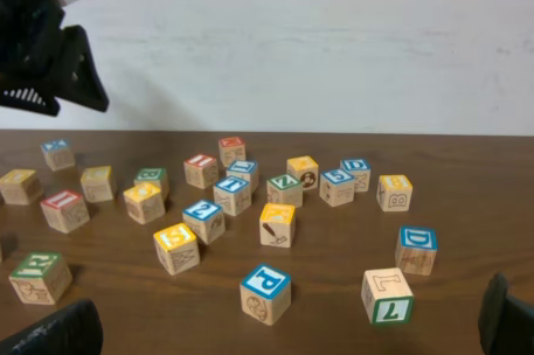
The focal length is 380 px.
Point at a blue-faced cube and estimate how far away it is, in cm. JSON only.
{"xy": [265, 285], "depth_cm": 28.8}
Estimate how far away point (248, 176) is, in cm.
43.2
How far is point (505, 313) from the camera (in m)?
0.09
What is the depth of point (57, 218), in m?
0.38
